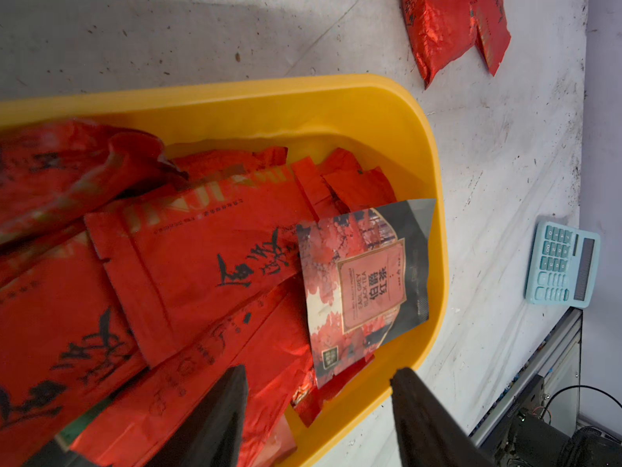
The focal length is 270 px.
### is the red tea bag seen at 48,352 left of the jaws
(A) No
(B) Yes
B

